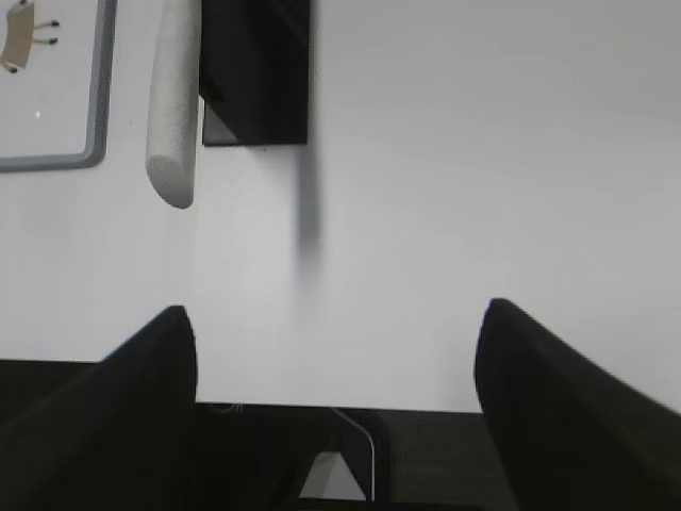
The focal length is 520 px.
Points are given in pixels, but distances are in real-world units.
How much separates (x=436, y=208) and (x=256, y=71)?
154mm

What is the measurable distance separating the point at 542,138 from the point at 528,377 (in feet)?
0.978

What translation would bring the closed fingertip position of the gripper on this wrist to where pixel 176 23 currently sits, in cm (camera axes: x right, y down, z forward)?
(-7.8, -12.6, 12.8)

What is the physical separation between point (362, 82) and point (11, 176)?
10.81 inches

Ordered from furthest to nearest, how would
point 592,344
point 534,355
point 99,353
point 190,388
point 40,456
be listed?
1. point 99,353
2. point 592,344
3. point 190,388
4. point 534,355
5. point 40,456

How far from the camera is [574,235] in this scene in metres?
0.345

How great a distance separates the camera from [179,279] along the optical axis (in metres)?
0.370

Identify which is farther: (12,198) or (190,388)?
(12,198)

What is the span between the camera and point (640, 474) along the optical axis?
0.201ft

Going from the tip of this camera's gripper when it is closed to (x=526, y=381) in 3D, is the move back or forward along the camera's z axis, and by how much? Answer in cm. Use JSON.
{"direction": "back", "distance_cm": 2.6}

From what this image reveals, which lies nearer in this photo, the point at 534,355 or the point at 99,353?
the point at 534,355

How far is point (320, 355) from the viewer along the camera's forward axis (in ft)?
1.148

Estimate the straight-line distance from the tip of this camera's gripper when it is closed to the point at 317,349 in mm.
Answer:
236

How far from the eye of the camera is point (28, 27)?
41.6 centimetres

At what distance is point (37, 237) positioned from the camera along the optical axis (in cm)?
38.8

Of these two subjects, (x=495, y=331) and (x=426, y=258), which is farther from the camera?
(x=426, y=258)

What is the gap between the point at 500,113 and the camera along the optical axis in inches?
14.37

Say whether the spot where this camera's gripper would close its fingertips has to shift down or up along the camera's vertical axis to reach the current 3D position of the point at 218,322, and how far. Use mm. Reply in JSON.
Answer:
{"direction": "down", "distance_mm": 34}

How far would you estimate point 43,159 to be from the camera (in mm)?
390

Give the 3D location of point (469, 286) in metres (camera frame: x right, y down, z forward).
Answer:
(0.084, 0.034, 0.347)

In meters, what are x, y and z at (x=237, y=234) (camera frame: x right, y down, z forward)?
(-0.075, -0.001, 0.371)

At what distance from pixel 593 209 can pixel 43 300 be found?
1.270 feet

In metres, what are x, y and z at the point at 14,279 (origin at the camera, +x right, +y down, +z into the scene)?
(-0.239, 0.032, 0.384)

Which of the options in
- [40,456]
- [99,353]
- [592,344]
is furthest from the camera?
[99,353]

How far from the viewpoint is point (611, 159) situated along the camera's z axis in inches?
13.81

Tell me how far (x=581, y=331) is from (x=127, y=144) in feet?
1.131

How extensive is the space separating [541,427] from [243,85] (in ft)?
0.937
